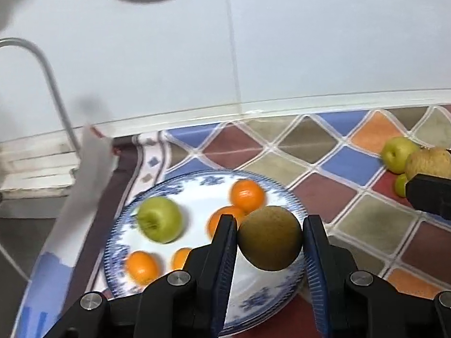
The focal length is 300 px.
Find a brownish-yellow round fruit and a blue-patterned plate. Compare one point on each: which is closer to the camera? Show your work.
Brownish-yellow round fruit: at (271, 232), depth ~ 11.1 cm
Blue-patterned plate: at (258, 293), depth ~ 23.3 cm
Compare the depths: 11.1 < 23.3
Closer to the camera: brownish-yellow round fruit
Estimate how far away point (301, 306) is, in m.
0.228
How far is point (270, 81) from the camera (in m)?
0.415
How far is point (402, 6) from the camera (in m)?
0.366
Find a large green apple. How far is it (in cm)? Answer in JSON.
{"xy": [159, 217], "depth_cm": 27.2}
